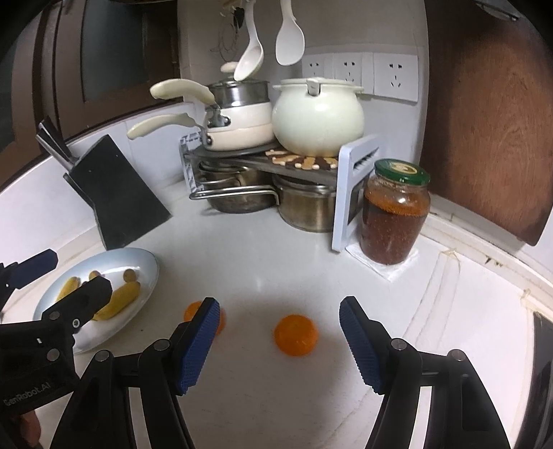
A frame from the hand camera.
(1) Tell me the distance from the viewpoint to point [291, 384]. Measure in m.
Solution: 0.179 metres
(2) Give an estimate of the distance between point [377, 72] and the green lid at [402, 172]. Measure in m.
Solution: 0.219 metres
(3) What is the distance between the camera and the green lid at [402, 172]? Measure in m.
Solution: 0.248 metres
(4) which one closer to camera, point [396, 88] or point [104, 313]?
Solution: point [104, 313]
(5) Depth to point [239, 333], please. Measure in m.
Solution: 0.234 metres
